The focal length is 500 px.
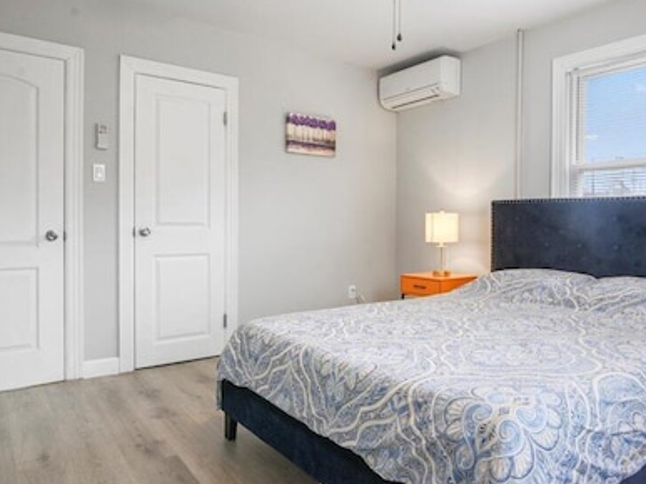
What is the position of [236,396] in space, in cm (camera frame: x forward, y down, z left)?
(239, 70, 38)

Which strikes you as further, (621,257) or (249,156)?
(249,156)

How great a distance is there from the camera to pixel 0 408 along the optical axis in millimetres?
3048

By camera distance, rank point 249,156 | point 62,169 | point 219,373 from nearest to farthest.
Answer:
point 219,373 → point 62,169 → point 249,156

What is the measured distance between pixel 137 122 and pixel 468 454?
10.6ft

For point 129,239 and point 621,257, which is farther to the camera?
point 129,239

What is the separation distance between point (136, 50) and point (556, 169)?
3069 mm

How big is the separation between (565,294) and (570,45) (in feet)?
5.99

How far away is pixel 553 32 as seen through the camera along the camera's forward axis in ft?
11.3

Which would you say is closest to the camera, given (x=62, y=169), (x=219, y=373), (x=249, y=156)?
(x=219, y=373)

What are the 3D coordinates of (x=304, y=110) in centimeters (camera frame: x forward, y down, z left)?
(439, -114, 14)

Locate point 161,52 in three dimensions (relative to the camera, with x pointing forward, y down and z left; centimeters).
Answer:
(373, -136, 113)

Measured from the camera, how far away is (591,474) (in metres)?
1.26

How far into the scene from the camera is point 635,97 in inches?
120

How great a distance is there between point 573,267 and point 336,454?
2.22 metres

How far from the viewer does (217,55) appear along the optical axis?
3.95m

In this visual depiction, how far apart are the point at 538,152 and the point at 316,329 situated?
2.38 m

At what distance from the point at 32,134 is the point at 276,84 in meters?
1.78

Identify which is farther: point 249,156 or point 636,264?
point 249,156

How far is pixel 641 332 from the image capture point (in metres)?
2.06

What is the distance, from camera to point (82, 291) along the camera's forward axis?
3.52m

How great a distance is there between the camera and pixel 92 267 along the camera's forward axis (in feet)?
11.6

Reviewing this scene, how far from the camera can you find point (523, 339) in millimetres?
1963
